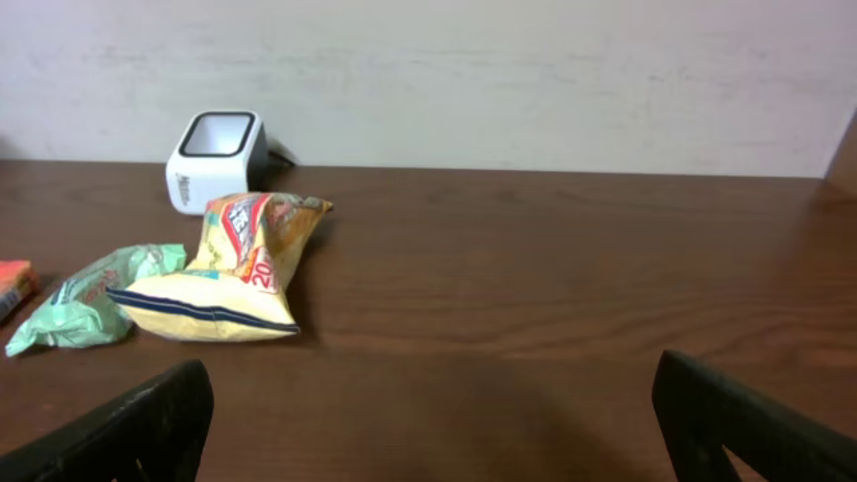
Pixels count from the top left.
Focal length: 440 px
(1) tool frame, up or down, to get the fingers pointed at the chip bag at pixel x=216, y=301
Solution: down
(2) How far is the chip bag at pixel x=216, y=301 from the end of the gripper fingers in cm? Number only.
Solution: 23.8
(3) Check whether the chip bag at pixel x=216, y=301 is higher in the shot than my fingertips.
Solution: yes
